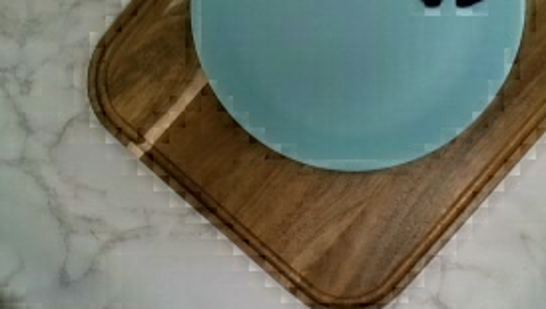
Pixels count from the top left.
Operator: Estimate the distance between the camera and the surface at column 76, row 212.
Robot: roughly 52.3 centimetres
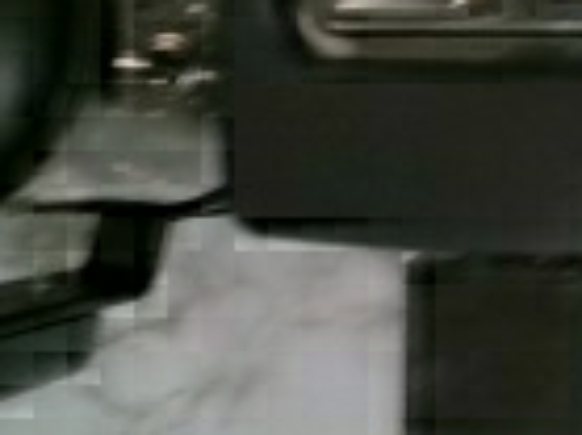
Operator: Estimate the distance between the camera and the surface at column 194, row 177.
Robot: roughly 42.1 centimetres
